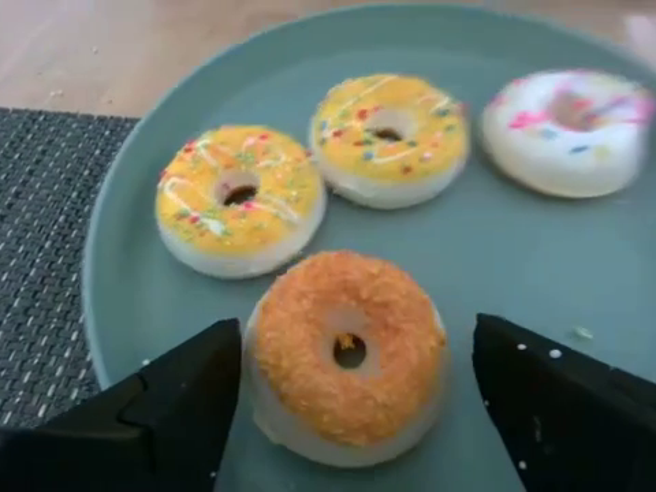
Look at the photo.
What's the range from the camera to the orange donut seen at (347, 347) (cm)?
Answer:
9.9 centimetres.
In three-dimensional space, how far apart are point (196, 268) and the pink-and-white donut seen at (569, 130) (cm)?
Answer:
11.5 centimetres.
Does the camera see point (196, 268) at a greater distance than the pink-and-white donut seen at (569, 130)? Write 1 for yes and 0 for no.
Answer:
0
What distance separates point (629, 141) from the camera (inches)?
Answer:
5.2 inches.
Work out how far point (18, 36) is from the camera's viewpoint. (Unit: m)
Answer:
0.189 metres.
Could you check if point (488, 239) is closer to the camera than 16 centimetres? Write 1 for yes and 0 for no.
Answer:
1
